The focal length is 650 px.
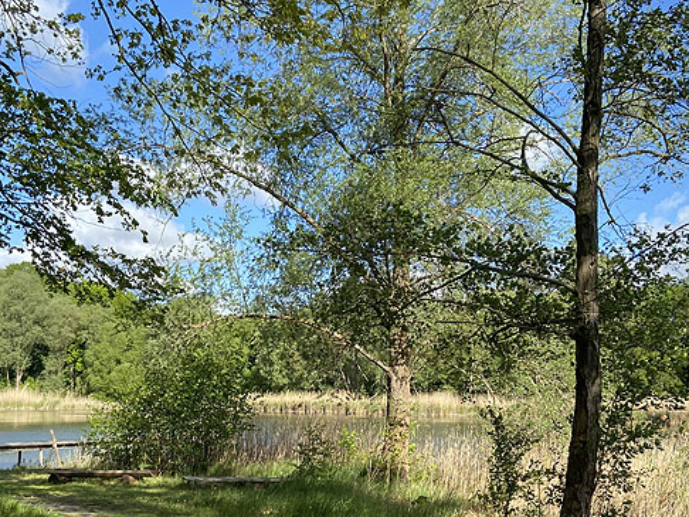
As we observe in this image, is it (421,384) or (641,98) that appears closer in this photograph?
(641,98)

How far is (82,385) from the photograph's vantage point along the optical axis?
179 feet

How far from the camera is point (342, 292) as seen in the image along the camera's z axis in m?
6.84

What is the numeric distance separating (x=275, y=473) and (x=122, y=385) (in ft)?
14.7

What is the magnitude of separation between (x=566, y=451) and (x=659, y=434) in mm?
3483

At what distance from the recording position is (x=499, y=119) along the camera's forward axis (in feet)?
38.6

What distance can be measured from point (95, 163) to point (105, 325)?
49.1 m

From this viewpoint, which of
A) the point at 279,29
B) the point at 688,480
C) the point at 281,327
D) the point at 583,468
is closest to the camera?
the point at 279,29

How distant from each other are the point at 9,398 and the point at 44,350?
449 inches

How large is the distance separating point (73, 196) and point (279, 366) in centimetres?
632

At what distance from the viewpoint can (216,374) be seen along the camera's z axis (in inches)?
532

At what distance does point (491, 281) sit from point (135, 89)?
3895 millimetres

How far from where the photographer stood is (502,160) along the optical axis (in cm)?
680

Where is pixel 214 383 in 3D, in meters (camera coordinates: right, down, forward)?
(-2.73, 2.63, 13.45)

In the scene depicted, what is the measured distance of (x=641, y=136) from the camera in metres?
8.66

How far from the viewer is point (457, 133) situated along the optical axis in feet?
33.5

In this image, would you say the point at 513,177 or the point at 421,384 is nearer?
the point at 513,177

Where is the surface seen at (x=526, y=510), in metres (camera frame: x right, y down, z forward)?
(2.09, 2.89, 7.25)

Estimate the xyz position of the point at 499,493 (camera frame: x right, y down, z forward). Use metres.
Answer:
(1.77, 2.68, 7.22)

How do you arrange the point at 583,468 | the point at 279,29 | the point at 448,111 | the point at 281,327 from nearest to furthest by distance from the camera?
1. the point at 279,29
2. the point at 583,468
3. the point at 448,111
4. the point at 281,327

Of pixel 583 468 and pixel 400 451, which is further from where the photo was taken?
pixel 400 451

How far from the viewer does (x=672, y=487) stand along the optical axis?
27.0ft

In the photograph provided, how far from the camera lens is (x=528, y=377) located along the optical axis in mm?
10064
